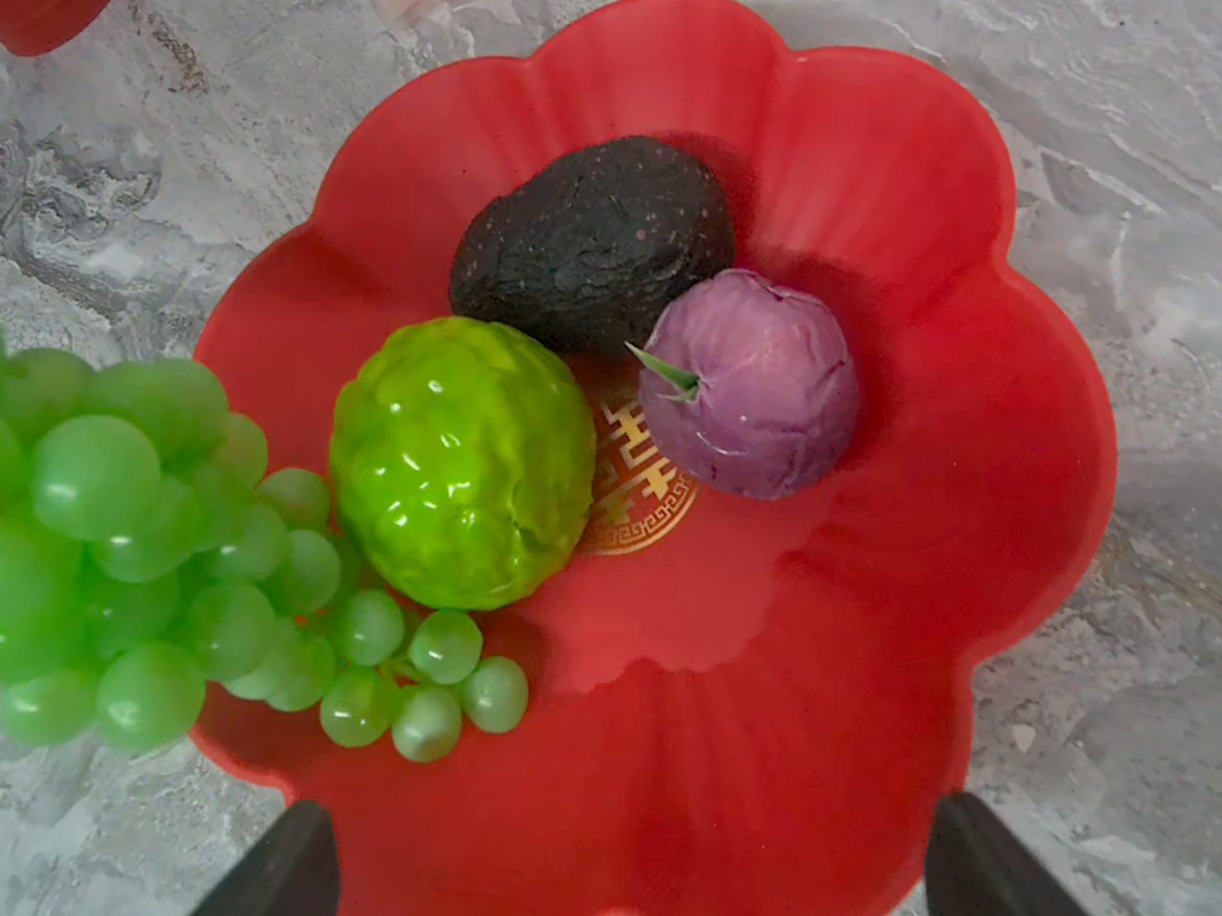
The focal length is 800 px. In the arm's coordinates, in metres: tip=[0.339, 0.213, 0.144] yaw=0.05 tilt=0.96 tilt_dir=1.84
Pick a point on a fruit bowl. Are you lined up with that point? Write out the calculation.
Fruit bowl: pixel (753, 650)
Spot straight below the gripper: (766, 834)
Offset right in the picture ≈ -0.006 m
Offset up in the picture ≈ 0.042 m
Picture right, in the arm's axes = (cos(yaw), sin(yaw)) = (cos(0.05), sin(0.05)) = (0.999, 0.050)
Picture up, in the arm's axes = (-sin(yaw), cos(yaw)) = (-0.050, 0.999)
Move = offset right · picture right + offset up · picture up = -0.006 · (0.999, 0.050) + 0.042 · (-0.050, 0.999) = (-0.008, 0.042) m
Goal = tip + move = (0.339, 0.213) + (-0.008, 0.042) = (0.331, 0.255) m
Length of the move = √((-0.008)² + 0.042²) = 0.043 m
Lined up (within 0.02 m)? 0.043 ≥ 0.02, so no
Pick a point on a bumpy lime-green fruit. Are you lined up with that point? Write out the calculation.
Bumpy lime-green fruit: pixel (458, 455)
Spot straight below the gripper: (766, 834)
Offset right in the picture ≈ -0.064 m
Offset up in the picture ≈ 0.076 m
Picture right, in the arm's axes = (cos(yaw), sin(yaw)) = (cos(0.05), sin(0.05)) = (0.999, 0.050)
Picture up, in the arm's axes = (-sin(yaw), cos(yaw)) = (-0.050, 0.999)
Move = offset right · picture right + offset up · picture up = -0.064 · (0.999, 0.050) + 0.076 · (-0.050, 0.999) = (-0.068, 0.073) m
Goal = tip + move = (0.339, 0.213) + (-0.068, 0.073) = (0.271, 0.286) m
Length of the move = √((-0.068)² + 0.073²) = 0.100 m
Lined up (within 0.02 m)? 0.100 ≥ 0.02, so no
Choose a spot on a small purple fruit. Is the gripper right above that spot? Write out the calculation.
Small purple fruit: pixel (744, 386)
Spot straight below the gripper: (766, 834)
Offset right in the picture ≈ 0.005 m (measured parallel to the ground, though from here the point appears left of the landing spot)
Offset up in the picture ≈ 0.092 m
Picture right, in the arm's axes = (cos(yaw), sin(yaw)) = (cos(0.05), sin(0.05)) = (0.999, 0.050)
Picture up, in the arm's axes = (-sin(yaw), cos(yaw)) = (-0.050, 0.999)
Move = offset right · picture right + offset up · picture up = 0.005 · (0.999, 0.050) + 0.092 · (-0.050, 0.999) = (0.000, 0.092) m
Goal = tip + move = (0.339, 0.213) + (0.000, 0.092) = (0.339, 0.305) m
Length of the move = √(0.000² + 0.092²) = 0.092 m
Lined up (within 0.02 m)? 0.092 ≥ 0.02, so no
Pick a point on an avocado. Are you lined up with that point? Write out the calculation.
Avocado: pixel (577, 257)
Spot straight below the gripper: (766, 834)
Offset right in the picture ≈ -0.041 m
Offset up in the picture ≈ 0.137 m
Picture right, in the arm's axes = (cos(yaw), sin(yaw)) = (cos(0.05), sin(0.05)) = (0.999, 0.050)
Picture up, in the arm's axes = (-sin(yaw), cos(yaw)) = (-0.050, 0.999)
Move = offset right · picture right + offset up · picture up = -0.041 · (0.999, 0.050) + 0.137 · (-0.050, 0.999) = (-0.048, 0.135) m
Goal = tip + move = (0.339, 0.213) + (-0.048, 0.135) = (0.291, 0.348) m
Length of the move = √((-0.048)² + 0.135²) = 0.143 m
Lined up (within 0.02 m)? 0.143 ≥ 0.02, so no
